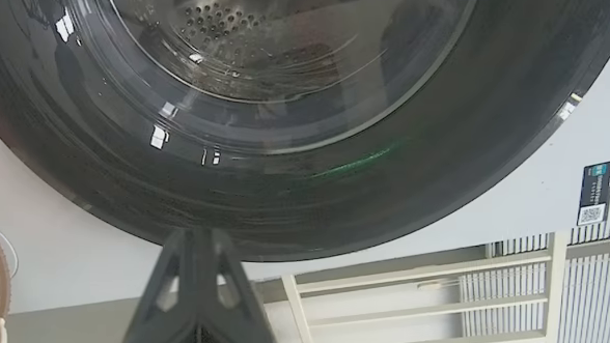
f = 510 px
Q: Which would the camera see as farther away: the spot at pixel x=303, y=324 or the spot at pixel x=233, y=114?
A: spot at pixel x=303, y=324
Q: Which would the camera see as farther away: the spot at pixel x=493, y=121 or the spot at pixel x=433, y=231?
A: spot at pixel x=433, y=231
Q: What distance is the spot at pixel x=91, y=174 from the camera at? Report lengths in inches. Just the number.
A: 16.6
Q: Estimate depth: the spot at pixel x=257, y=54. Report lengths in inches. Just the number.
A: 18.0
Q: What's the distance from my viewpoint to the spot at pixel x=184, y=137? Report lengths in inches. Just the number.
A: 18.6
